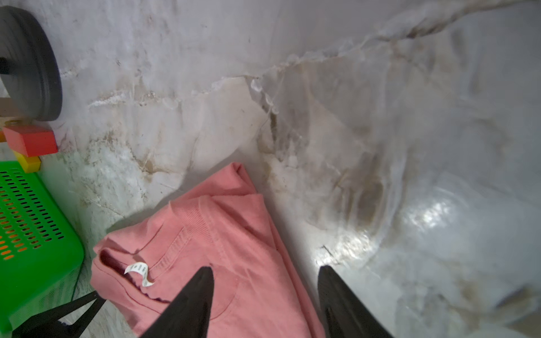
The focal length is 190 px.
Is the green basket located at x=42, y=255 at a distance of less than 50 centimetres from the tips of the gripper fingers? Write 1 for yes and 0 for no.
1

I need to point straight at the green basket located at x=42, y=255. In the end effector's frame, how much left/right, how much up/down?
left: 30.9 centimetres, down: 12.9 centimetres

